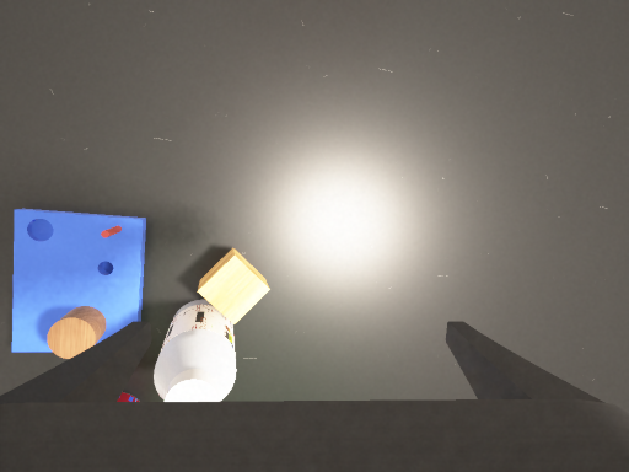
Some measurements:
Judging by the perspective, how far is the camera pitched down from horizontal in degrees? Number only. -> 75
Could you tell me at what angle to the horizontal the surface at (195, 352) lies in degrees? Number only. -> 61
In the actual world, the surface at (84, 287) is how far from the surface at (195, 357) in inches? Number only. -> 4.9
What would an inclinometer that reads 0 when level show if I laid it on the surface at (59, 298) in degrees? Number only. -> 0
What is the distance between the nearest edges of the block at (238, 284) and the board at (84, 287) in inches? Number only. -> 1.8
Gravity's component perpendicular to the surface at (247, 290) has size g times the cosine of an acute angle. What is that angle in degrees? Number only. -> 0
